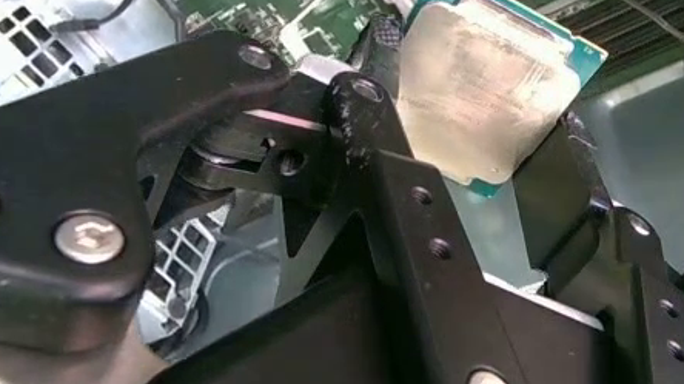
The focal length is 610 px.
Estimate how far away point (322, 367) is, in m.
0.06
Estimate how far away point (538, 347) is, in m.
0.08
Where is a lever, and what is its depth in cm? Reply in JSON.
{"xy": [652, 11], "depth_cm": 27.9}
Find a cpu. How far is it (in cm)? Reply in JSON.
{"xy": [495, 84], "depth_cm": 14.1}
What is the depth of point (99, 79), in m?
0.08
